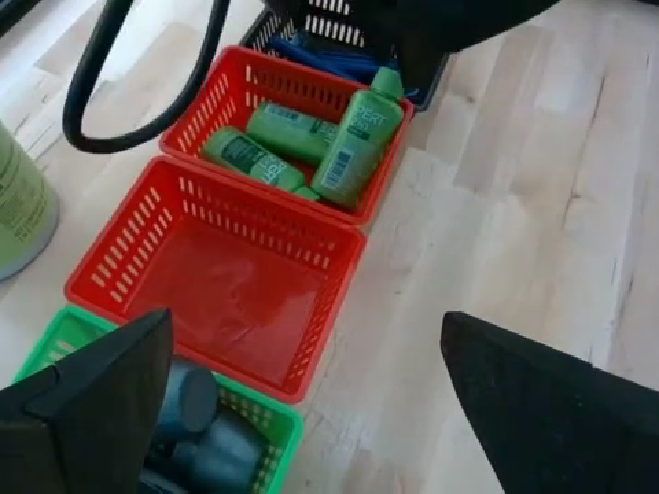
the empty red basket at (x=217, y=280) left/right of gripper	left
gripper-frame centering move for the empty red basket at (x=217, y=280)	left by 0.048 m, then down by 0.074 m
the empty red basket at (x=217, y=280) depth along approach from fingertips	0.197 m
